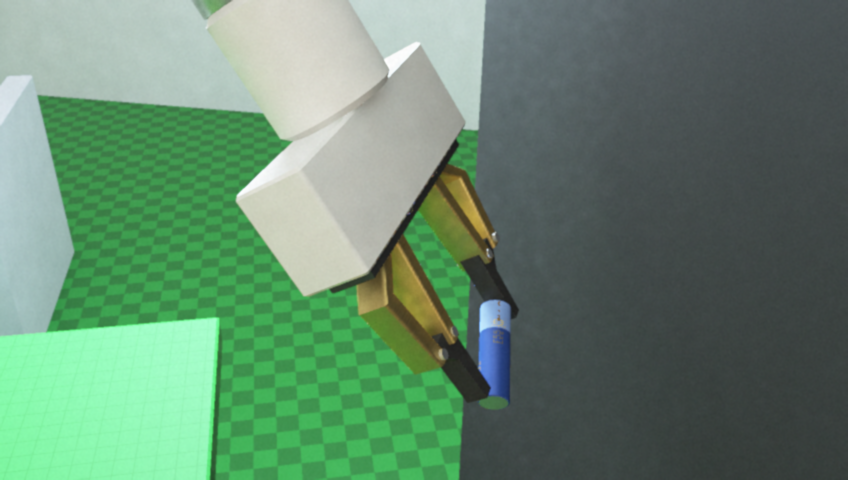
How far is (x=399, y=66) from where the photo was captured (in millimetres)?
359

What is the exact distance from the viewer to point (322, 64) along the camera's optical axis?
0.307 meters

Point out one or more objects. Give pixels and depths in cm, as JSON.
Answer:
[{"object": "battery", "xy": [495, 352], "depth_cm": 37.3}]

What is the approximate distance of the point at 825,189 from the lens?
237 mm

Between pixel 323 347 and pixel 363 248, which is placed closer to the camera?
pixel 363 248

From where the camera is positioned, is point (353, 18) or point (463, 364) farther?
point (463, 364)

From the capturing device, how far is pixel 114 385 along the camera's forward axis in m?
0.617

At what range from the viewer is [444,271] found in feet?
7.260

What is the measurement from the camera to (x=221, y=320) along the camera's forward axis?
2.011 metres

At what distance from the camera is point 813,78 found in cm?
23.8

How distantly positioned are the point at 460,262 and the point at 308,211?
12.3 centimetres

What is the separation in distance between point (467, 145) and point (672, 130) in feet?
8.495

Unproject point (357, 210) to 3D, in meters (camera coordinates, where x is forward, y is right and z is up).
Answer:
(0.297, -0.024, 0.011)

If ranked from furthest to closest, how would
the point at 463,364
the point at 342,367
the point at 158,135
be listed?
the point at 158,135 → the point at 342,367 → the point at 463,364

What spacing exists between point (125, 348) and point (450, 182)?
375 mm

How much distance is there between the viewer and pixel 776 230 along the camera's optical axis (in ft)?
0.860

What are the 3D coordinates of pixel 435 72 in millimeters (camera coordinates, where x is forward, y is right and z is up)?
(387, 5, 78)

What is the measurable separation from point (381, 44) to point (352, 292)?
113.6 cm
